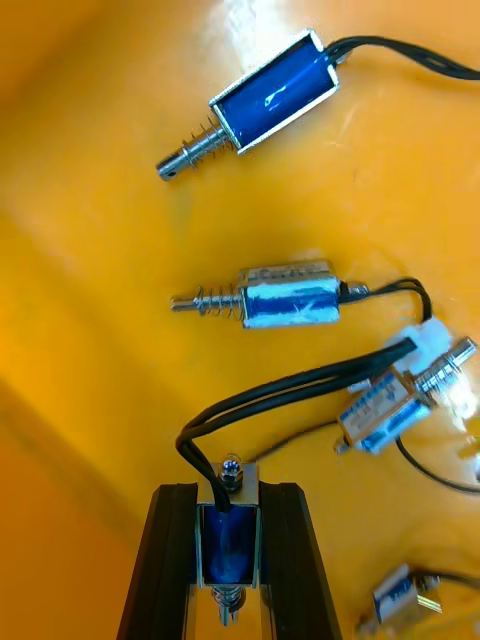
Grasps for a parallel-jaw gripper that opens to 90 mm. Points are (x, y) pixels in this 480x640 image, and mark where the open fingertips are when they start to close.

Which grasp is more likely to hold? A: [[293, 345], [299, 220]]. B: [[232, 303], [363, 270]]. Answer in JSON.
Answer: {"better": "A", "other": "too_narrow"}

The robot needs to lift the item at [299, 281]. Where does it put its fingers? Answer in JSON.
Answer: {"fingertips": [[300, 226], [302, 340]]}

